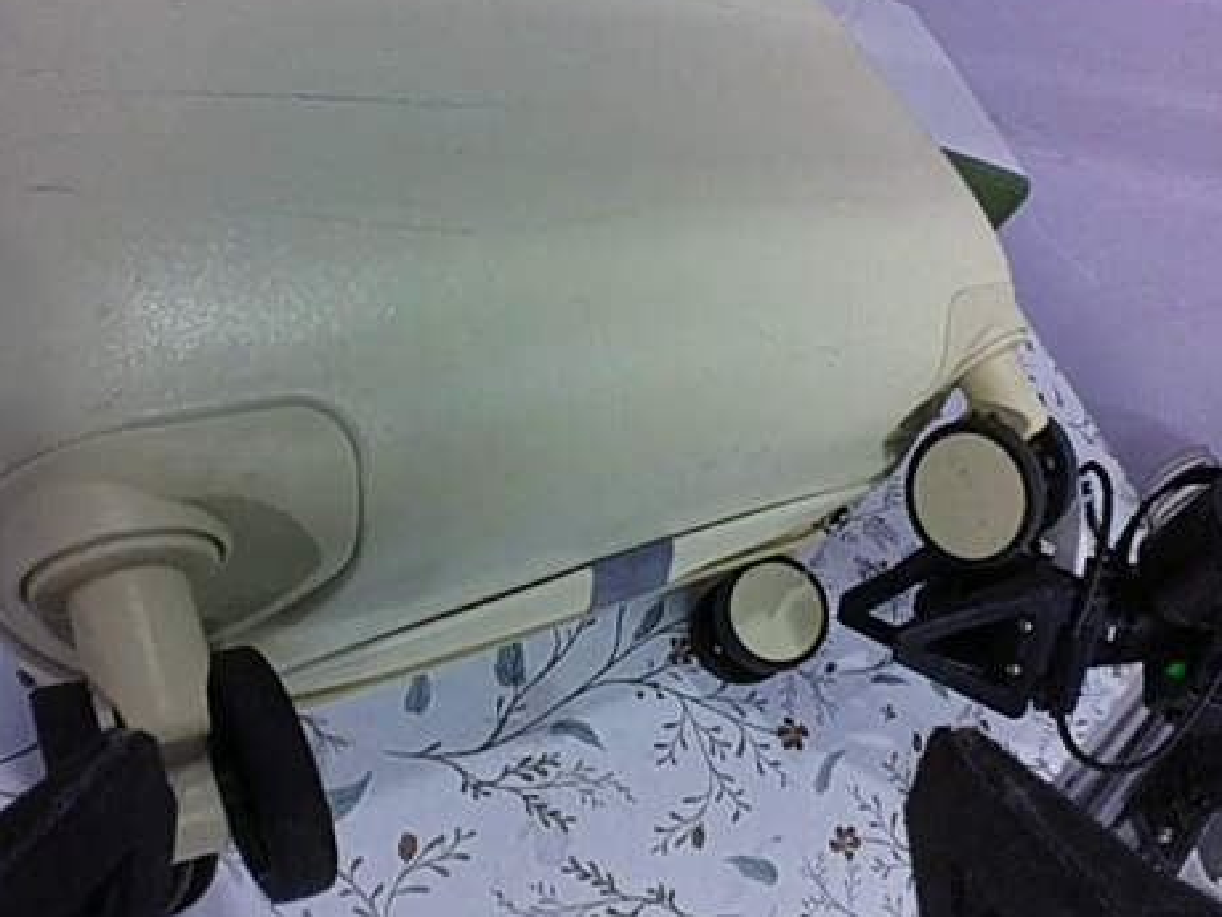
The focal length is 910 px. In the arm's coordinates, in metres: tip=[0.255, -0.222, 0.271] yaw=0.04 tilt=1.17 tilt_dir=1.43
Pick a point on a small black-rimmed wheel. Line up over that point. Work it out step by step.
Small black-rimmed wheel: at (261, 750)
Spot straight below the gripper: (255, 891)
Offset right in the image ~ -0.024 m
Offset up in the image ~ 0.016 m
Image right, in the arm's axes = (cos(yaw), sin(yaw)) = (cos(0.04), sin(0.04)) = (0.999, 0.040)
Image up, in the arm's axes = (-sin(yaw), cos(yaw)) = (-0.040, 0.999)
Move = offset right * image right + offset up * image up = -0.024 * (0.999, 0.040) + 0.016 * (-0.040, 0.999) = (-0.025, 0.015) m
Goal = tip + move = (0.255, -0.222) + (-0.025, 0.015) = (0.230, -0.207) m
Length of the move = sqrt((-0.025)**2 + 0.015**2) = 0.029 m
Lined up to begin with (within 0.02 m)? 0.029 >= 0.02, so no
